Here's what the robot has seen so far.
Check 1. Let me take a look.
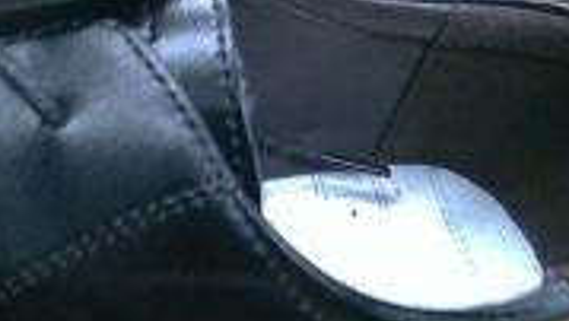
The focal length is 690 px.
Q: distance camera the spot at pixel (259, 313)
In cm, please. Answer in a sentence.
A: That's 9.5 centimeters.
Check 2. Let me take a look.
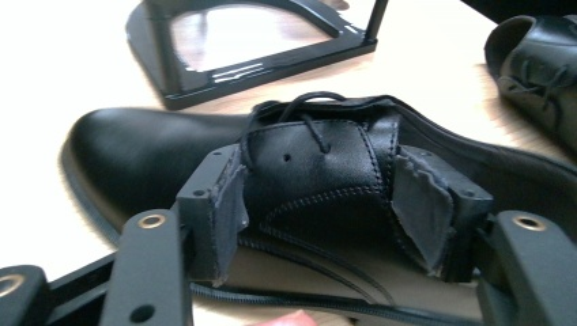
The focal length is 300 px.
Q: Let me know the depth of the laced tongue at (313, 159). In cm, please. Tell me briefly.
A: Depth: 12.5 centimeters.
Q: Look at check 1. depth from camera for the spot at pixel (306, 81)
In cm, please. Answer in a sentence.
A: The depth is 17.4 centimeters.
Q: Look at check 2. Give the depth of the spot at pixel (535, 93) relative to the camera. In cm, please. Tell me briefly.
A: Around 27.5 centimeters.
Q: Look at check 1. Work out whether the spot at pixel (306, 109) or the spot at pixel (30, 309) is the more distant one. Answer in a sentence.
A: The more distant is the spot at pixel (306, 109).
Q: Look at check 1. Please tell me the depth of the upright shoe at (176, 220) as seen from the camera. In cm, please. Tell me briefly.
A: Looks like 9.0 centimeters.
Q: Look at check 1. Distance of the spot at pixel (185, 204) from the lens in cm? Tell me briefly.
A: Approximately 8.9 centimeters.
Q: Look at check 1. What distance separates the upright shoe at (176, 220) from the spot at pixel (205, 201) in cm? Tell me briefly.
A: About 0.5 centimeters, straight-line.
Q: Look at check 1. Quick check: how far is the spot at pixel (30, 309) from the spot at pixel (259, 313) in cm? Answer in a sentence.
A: They're about 3.1 centimeters apart.
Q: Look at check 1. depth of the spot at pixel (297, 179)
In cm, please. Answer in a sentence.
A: That's 19.7 centimeters.
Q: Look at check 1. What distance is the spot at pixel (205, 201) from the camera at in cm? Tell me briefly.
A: About 8.9 centimeters.
